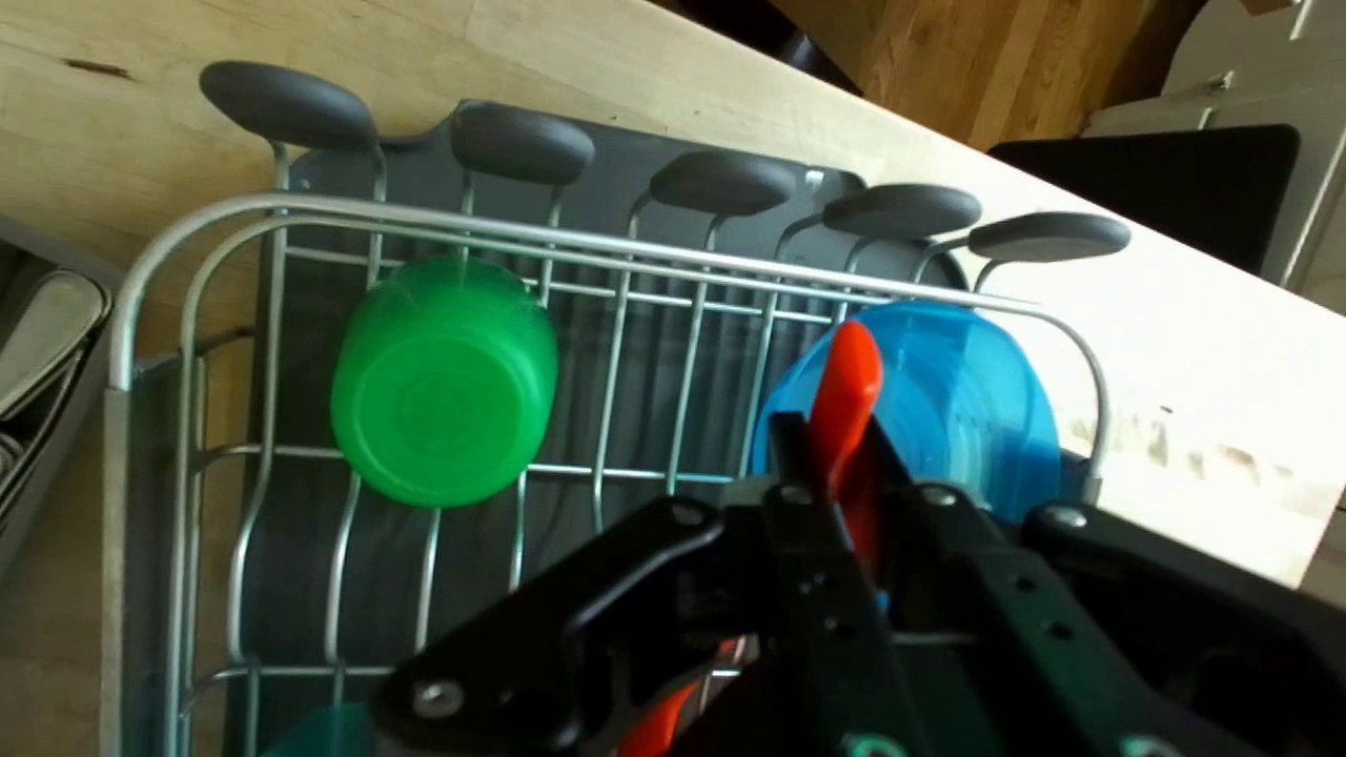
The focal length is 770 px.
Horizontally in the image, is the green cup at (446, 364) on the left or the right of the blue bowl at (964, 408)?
Left.
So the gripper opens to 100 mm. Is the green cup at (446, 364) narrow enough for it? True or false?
True.
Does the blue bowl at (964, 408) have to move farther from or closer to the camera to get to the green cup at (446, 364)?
Closer.
